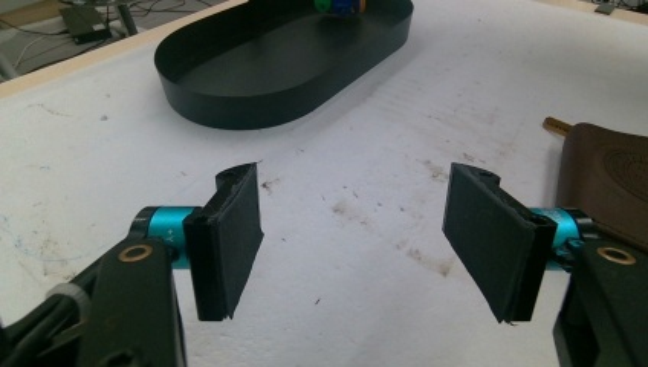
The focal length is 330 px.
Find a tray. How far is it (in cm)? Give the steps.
Location: (255, 64)
Edge pixels: (156, 64), (375, 64)
Apparent size = 375 - 156 = 219 px
True size ≈ 19.4 cm
Distance from the camera = focal length · true size / apparent size = 330 · 19.4 / 219 = 29.2 cm
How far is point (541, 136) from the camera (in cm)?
25.6
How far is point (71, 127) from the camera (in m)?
0.256
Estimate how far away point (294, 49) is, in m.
0.343
